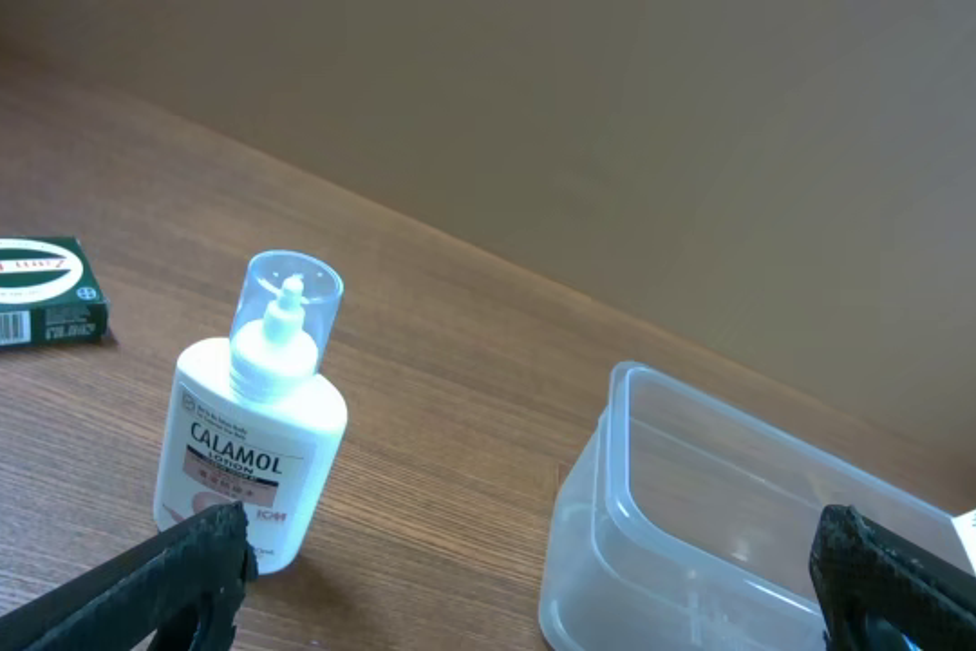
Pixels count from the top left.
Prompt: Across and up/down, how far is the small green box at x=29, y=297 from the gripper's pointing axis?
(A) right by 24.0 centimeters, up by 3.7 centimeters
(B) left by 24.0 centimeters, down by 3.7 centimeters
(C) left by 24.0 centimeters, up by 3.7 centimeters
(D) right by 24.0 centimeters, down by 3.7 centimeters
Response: (B) left by 24.0 centimeters, down by 3.7 centimeters

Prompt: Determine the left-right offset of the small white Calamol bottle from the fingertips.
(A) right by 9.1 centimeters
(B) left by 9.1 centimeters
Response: (B) left by 9.1 centimeters

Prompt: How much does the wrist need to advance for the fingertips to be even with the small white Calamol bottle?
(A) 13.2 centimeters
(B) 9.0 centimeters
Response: (B) 9.0 centimeters

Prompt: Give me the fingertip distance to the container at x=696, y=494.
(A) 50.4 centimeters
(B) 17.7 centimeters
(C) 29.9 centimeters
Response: (C) 29.9 centimeters

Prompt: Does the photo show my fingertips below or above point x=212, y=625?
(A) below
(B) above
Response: (B) above

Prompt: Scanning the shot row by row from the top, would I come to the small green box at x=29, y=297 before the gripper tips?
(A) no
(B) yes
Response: (B) yes

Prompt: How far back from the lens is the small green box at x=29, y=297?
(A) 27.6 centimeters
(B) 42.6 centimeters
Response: (A) 27.6 centimeters

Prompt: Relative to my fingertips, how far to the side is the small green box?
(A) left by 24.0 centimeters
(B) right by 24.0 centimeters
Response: (A) left by 24.0 centimeters

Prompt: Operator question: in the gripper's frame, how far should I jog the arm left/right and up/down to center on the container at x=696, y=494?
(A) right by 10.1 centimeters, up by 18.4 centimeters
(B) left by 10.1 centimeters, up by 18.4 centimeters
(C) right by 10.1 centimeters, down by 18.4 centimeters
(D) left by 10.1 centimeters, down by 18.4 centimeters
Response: (C) right by 10.1 centimeters, down by 18.4 centimeters

